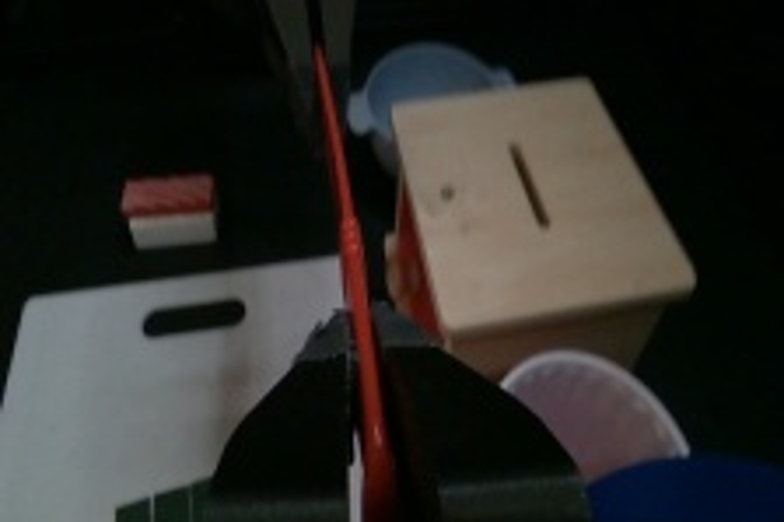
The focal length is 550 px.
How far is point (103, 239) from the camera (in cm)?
43.6
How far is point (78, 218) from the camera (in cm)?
44.8
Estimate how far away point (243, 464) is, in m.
0.081
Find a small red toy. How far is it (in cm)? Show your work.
Pixel: (162, 194)
Endpoints: (125, 216), (215, 207)
Size in pixels = √((215 - 125)² + (216 - 207)²) = 90 px
Actual size ≈ 6.9 cm
Distance = focal length · actual size / size in pixels = 550 · 6.9 / 90 = 42.2 cm
